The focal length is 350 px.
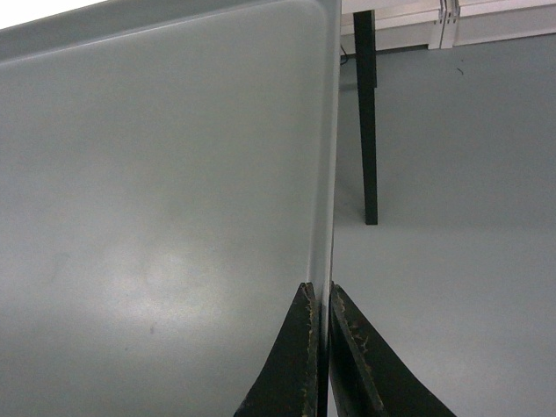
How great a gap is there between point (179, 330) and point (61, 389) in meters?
0.047

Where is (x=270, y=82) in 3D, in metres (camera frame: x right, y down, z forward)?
(-0.003, -0.056, 0.157)

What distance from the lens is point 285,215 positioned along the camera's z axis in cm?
12.3

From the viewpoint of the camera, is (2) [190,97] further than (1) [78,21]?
No

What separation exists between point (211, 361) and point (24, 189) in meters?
0.137

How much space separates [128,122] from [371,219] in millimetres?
933

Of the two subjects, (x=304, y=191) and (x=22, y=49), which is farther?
(x=22, y=49)

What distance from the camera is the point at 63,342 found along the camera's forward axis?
4.97 inches

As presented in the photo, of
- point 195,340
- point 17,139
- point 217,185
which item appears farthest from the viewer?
point 17,139

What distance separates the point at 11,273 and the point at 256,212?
0.112 m

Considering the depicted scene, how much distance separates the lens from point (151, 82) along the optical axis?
182 millimetres

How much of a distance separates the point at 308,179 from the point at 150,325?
74 millimetres

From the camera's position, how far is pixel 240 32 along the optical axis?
0.177 meters

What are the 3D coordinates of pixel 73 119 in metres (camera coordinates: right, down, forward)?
(-0.108, -0.047, 0.188)

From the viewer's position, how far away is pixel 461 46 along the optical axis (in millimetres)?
1266

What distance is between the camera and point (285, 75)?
15.6 cm

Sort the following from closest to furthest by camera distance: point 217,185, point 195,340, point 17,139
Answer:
point 195,340 < point 217,185 < point 17,139

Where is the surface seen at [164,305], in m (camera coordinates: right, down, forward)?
(-0.039, 0.033, 0.120)

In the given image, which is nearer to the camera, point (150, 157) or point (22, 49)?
point (150, 157)

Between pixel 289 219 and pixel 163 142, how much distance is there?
0.243ft

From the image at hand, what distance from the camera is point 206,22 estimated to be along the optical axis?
0.614 ft

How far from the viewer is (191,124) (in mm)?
159

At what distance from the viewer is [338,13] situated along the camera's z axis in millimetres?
157
